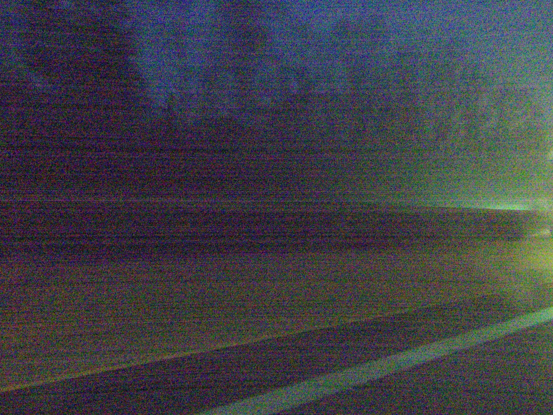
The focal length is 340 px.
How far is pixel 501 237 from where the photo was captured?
7454 millimetres

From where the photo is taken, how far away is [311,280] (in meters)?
4.54

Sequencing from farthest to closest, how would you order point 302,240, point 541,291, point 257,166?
point 257,166
point 541,291
point 302,240

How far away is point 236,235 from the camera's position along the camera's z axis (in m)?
4.94

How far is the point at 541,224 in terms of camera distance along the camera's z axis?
9.74 metres

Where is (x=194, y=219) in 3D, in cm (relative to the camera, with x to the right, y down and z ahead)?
(-119, 17, 507)

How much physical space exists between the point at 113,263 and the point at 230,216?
7.34 feet

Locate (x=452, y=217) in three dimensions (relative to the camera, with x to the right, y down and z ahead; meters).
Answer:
(4.42, 0.25, 8.30)

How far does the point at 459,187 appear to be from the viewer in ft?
185

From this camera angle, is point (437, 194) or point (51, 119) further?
point (437, 194)

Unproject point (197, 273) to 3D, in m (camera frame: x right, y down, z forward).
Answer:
(-0.87, 0.70, 3.83)

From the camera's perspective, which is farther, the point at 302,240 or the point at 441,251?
the point at 441,251

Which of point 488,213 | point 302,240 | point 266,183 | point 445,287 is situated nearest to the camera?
point 302,240

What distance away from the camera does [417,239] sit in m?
6.01

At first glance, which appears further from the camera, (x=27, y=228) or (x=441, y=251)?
(x=441, y=251)

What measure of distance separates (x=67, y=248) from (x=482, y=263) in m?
6.85

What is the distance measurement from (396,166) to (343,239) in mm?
48196

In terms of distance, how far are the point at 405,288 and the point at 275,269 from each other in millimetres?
2355

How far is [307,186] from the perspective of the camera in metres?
43.9

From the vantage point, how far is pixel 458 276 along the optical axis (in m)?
6.01

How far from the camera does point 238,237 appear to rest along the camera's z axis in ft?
16.1

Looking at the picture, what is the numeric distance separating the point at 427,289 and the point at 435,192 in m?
54.1

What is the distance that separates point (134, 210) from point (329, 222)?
10.6ft
